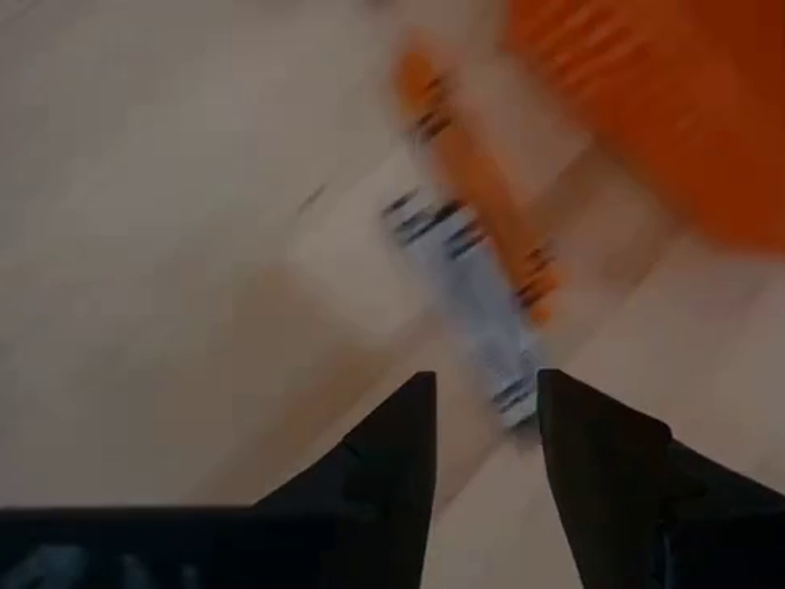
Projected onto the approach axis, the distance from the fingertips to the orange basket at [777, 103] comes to 0.12 m.
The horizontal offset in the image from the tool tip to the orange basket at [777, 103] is 0.12 m to the right.
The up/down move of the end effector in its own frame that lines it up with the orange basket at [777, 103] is 0.06 m up.
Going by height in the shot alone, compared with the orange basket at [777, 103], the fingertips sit lower.
